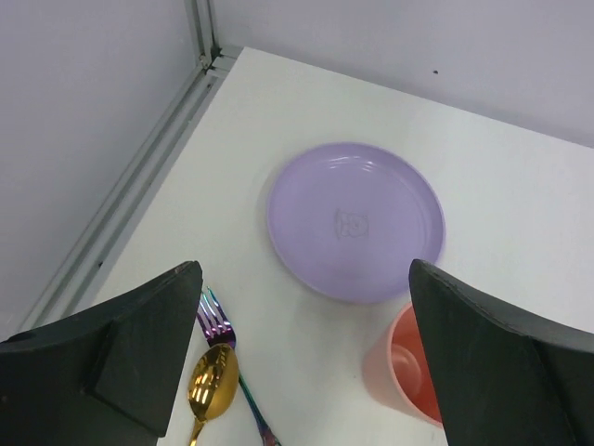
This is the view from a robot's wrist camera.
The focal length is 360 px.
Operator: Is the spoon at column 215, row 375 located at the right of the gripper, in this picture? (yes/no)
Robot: No
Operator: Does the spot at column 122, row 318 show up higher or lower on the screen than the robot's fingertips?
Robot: Lower
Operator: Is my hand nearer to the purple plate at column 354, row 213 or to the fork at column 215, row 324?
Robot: fork
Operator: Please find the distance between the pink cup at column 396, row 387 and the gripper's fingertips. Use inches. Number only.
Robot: 5.2
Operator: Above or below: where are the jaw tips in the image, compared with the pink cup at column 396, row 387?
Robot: Above
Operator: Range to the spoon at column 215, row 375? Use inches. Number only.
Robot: 12.2
